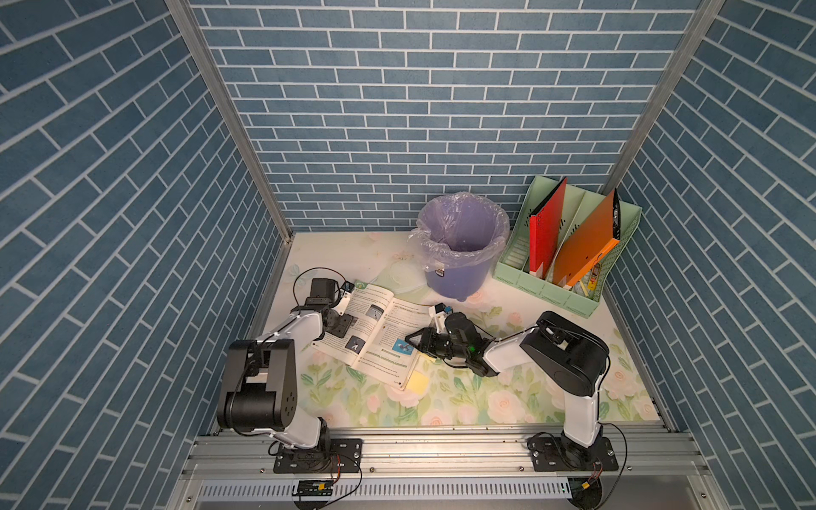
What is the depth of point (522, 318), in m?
1.002
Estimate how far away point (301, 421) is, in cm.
58.1
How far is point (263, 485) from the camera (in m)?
0.715
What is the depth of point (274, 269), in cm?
117.8
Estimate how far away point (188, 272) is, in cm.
74.5
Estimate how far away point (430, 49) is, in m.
0.779
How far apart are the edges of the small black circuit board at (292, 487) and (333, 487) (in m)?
0.093
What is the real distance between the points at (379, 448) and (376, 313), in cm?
36.3
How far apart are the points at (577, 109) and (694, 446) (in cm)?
93.5
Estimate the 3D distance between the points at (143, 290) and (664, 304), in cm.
124.7
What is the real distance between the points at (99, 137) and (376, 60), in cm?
58.8
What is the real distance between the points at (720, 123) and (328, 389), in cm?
114.2
